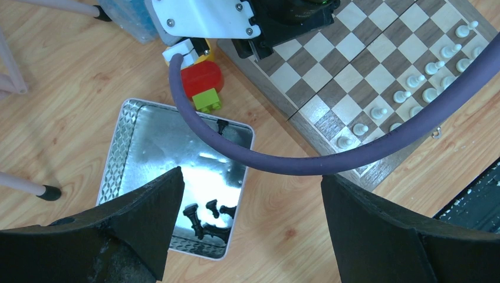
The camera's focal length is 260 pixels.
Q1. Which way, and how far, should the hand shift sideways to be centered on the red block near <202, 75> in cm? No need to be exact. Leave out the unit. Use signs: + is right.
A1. -7

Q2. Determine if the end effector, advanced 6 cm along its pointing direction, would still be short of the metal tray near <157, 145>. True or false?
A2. True

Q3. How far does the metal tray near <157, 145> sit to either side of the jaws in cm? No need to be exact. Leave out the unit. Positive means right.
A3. -14

